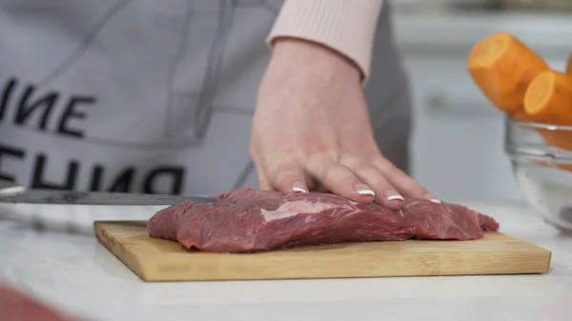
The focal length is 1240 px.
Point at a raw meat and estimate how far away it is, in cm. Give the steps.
Pixel: (307, 222)
Edges: (147, 225), (496, 222)
Apparent size = sqrt((496 - 147)^2 + (225 - 222)^2) = 349 px
Physical size ≈ 23.2 cm
Depth = focal length * physical size / apparent size = 1240 * 23.2 / 349 = 82.4 cm
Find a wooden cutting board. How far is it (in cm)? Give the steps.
Pixel: (319, 259)
Edges: (102, 244), (548, 259)
Apparent size = sqrt((548 - 102)^2 + (259 - 244)^2) = 446 px
Physical size ≈ 28.9 cm
Depth = focal length * physical size / apparent size = 1240 * 28.9 / 446 = 80.3 cm
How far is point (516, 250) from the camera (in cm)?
82.1
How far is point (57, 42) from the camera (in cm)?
113.1
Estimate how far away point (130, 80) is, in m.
1.141
